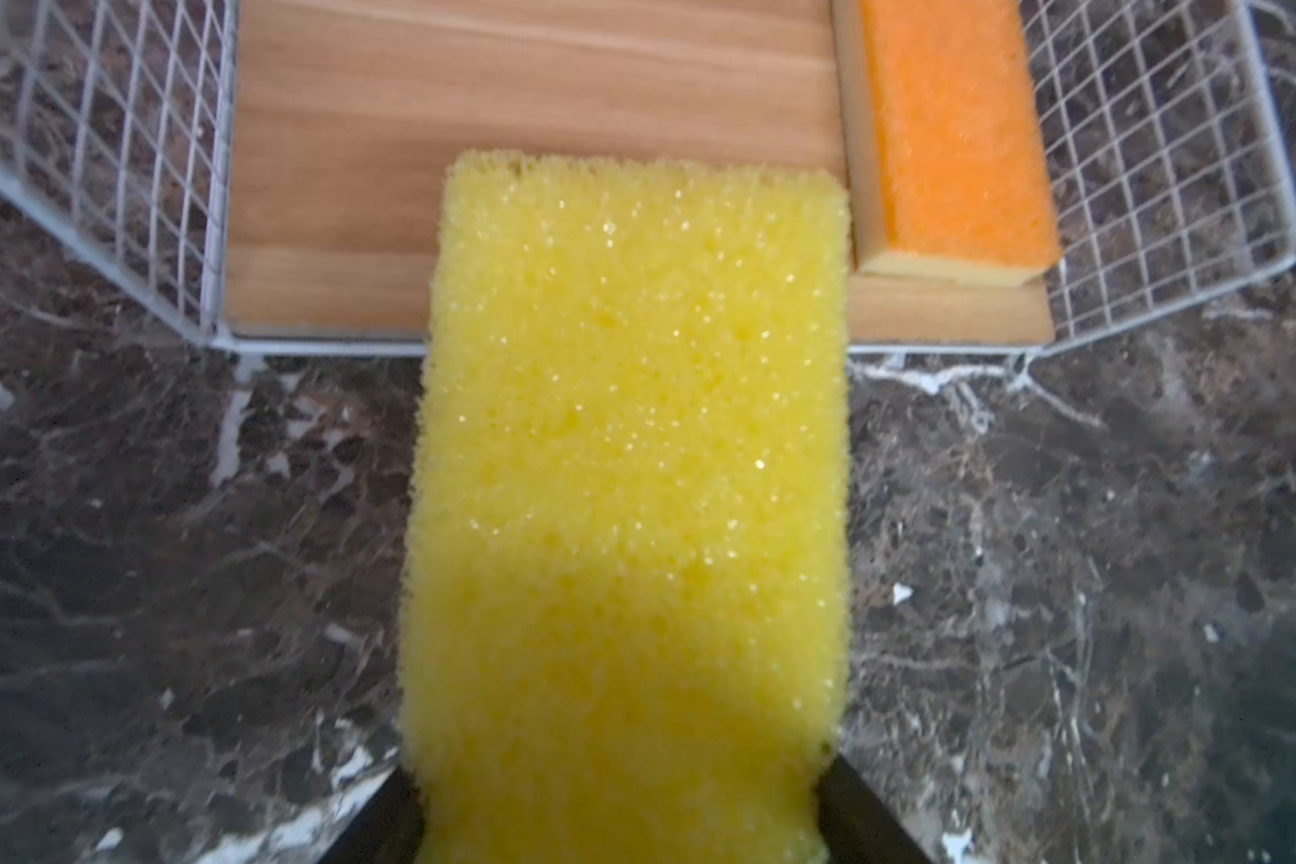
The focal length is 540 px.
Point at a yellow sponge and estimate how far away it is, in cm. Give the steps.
Position in the image: (623, 613)
Edges: (408, 547), (845, 555)
Apparent size = √((845 - 408)² + (555 - 547)²) = 437 px
Physical size ≈ 6.7 cm
Distance from the camera = focal length · physical size / apparent size = 540 · 6.7 / 437 = 8.3 cm
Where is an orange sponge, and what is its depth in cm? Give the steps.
Position in the image: (945, 146)
Edges: (847, 139), (1037, 121)
Apparent size = √((1037 - 847)² + (139 - 121)²) = 191 px
Physical size ≈ 7.3 cm
Distance from the camera = focal length · physical size / apparent size = 540 · 7.3 / 191 = 20.6 cm
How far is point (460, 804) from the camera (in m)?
0.076
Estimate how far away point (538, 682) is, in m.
0.079
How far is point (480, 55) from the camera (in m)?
0.179
